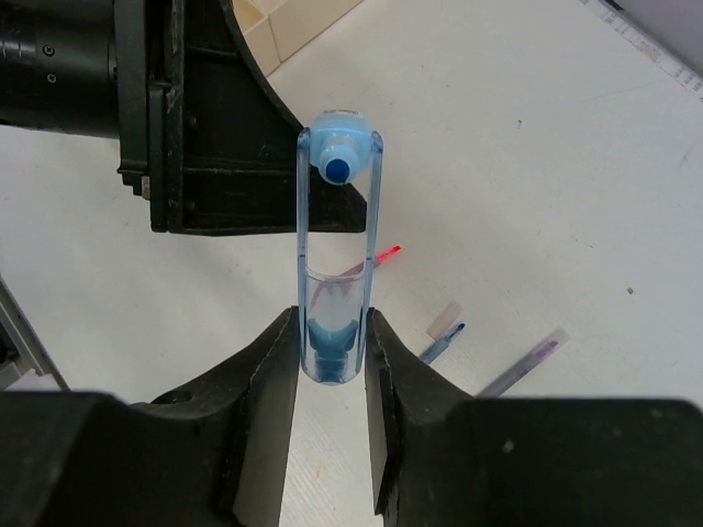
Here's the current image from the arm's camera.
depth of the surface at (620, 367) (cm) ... 39.9
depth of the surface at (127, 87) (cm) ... 15.4
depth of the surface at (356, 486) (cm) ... 38.2
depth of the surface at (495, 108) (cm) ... 46.9
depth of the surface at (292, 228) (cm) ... 17.5
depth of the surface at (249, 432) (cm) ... 7.1
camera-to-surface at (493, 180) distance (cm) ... 44.8
